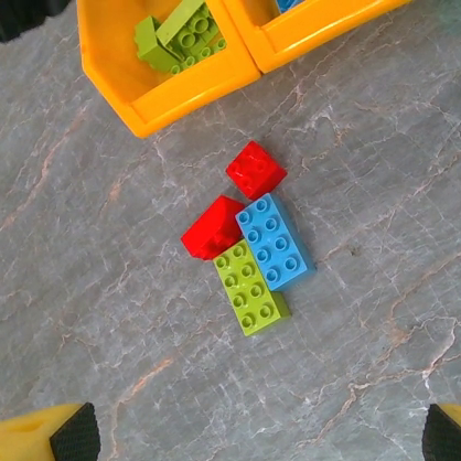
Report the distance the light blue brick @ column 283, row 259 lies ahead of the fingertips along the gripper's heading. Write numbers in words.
twenty centimetres
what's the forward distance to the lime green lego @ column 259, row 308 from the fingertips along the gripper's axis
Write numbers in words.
nineteen centimetres
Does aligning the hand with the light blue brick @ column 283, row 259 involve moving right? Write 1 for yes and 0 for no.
1
